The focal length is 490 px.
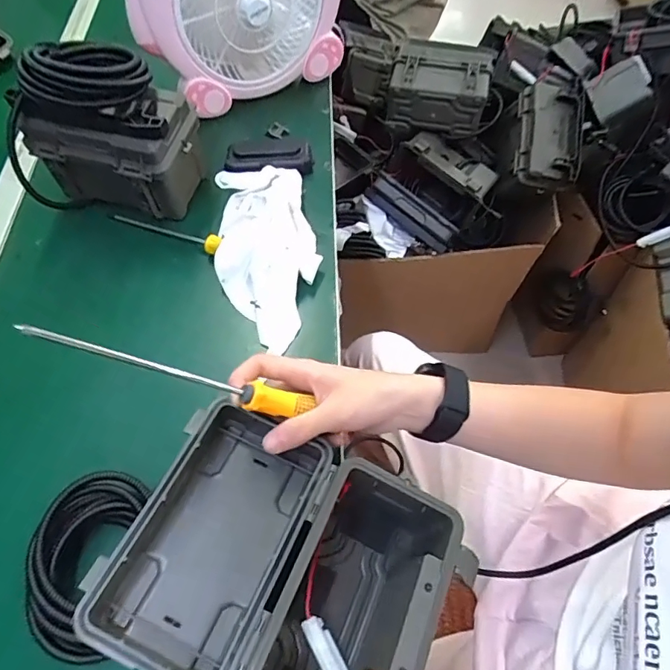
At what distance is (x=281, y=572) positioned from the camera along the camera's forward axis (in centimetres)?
31.1

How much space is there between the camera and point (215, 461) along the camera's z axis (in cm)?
37.0

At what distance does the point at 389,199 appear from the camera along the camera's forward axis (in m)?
0.826

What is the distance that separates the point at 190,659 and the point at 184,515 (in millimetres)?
91

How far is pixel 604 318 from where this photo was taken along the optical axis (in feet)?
3.114

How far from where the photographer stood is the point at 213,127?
0.644 meters

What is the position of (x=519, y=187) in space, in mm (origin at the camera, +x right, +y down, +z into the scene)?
(308, -245, 832)

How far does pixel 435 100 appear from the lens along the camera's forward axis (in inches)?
31.60

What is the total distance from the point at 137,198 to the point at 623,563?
58.8cm

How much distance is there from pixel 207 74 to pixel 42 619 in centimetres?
61.1

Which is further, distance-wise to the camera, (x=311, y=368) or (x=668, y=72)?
(x=668, y=72)

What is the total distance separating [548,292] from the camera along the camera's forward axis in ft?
3.320

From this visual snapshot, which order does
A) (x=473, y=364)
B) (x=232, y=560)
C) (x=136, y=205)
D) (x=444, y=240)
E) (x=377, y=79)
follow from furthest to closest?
1. (x=473, y=364)
2. (x=377, y=79)
3. (x=444, y=240)
4. (x=136, y=205)
5. (x=232, y=560)

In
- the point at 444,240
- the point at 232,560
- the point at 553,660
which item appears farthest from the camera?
the point at 444,240

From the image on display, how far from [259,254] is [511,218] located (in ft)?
1.798

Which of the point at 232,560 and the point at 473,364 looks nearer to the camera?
the point at 232,560

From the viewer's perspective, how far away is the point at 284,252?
0.518m

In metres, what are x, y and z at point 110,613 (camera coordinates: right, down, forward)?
(-0.144, 0.178, 0.304)

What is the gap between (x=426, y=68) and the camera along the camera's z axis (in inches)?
31.54

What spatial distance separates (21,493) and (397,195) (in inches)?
26.10

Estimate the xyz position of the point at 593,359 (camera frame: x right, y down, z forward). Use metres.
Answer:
(0.520, 0.051, 0.998)

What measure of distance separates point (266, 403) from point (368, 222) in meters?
0.576
